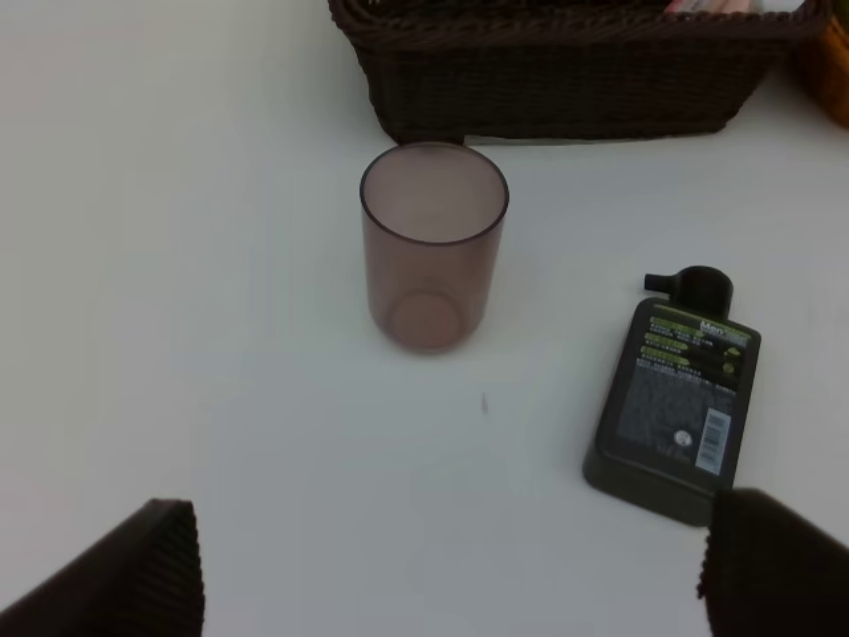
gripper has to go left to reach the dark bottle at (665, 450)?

no

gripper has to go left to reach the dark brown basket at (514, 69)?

no

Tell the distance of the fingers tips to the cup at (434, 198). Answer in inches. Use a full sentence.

Distance from the claw tips to the cup at (434, 198) is estimated at 12.0 in.

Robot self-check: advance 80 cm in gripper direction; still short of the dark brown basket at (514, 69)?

no

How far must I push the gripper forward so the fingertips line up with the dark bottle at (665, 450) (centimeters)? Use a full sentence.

Along the gripper's pointing direction, the dark bottle at (665, 450) lies ahead of the fingertips by 21.6 cm.

